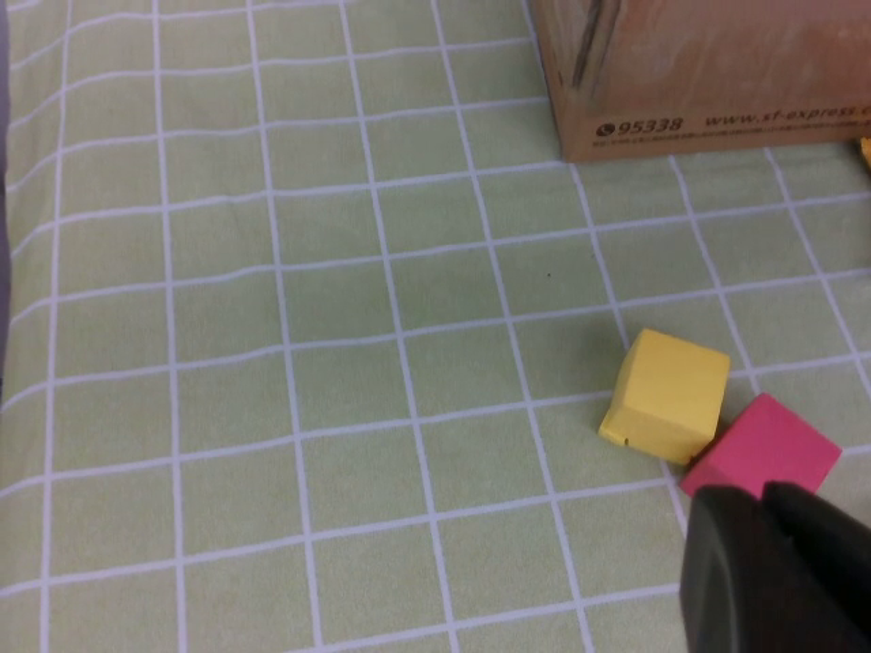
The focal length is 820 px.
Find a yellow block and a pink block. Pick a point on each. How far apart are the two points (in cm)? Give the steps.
Yellow block: pixel (670, 391), depth ≈ 32.1 cm
Pink block: pixel (769, 445), depth ≈ 31.2 cm
Difference across the image ≈ 4.0 cm
Depth difference = 32.1 − 31.2 = 0.9 cm
Straight-line distance = √(difference across the image² + depth difference²) = √(4.0² + 0.9²) = 4.1 cm
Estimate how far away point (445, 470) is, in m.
0.343
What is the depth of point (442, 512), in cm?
33.5
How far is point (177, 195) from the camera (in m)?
0.400
